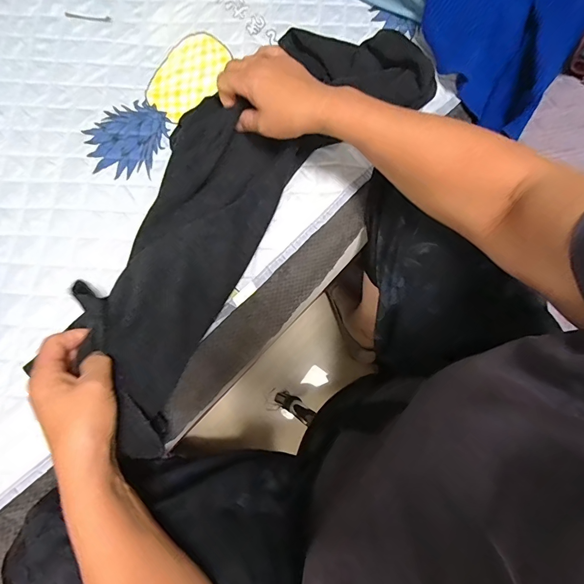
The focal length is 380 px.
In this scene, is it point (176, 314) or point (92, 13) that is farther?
point (92, 13)

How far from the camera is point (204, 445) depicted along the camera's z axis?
2.568 feet

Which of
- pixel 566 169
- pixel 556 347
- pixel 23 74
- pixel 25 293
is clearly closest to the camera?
pixel 556 347

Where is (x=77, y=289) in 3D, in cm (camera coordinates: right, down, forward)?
(-21.7, -0.3, 38.8)

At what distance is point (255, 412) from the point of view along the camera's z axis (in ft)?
2.684

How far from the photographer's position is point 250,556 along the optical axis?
37.5cm

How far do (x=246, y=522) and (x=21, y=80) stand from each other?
2.094 ft

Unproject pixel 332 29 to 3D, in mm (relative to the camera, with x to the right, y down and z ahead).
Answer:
(59, -377, 552)

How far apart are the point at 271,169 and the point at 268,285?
0.140 m

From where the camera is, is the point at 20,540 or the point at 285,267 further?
the point at 285,267

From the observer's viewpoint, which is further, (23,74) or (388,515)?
(23,74)

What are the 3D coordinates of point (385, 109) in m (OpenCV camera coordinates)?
(0.093, -0.182, 0.381)

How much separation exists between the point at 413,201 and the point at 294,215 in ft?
0.489

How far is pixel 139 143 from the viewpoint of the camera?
1.676 feet

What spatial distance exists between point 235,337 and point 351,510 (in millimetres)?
238

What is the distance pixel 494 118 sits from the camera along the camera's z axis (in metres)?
0.520

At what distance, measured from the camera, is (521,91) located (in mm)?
511

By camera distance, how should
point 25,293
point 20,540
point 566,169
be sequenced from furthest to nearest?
point 25,293
point 20,540
point 566,169

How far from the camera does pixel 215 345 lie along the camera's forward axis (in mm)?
462

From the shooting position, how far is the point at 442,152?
344 millimetres

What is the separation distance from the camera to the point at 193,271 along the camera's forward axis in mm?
437

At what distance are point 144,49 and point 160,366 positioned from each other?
0.452 metres

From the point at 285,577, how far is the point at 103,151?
1.778 feet
